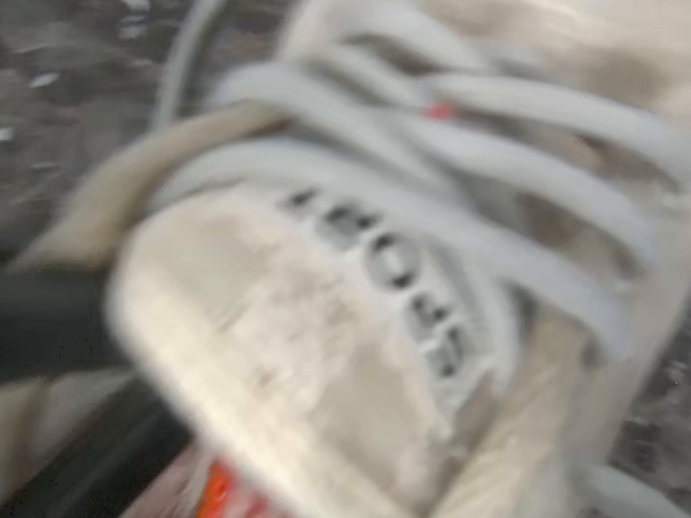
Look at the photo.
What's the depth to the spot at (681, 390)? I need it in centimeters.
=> about 14.7 cm
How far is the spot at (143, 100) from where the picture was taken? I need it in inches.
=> about 6.8 in
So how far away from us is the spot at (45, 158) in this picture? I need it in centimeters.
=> about 17.3 cm
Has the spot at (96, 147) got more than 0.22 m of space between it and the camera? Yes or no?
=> no
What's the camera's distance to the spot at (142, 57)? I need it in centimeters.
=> about 17.5 cm
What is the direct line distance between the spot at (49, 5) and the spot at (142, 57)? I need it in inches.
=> about 1.3 in
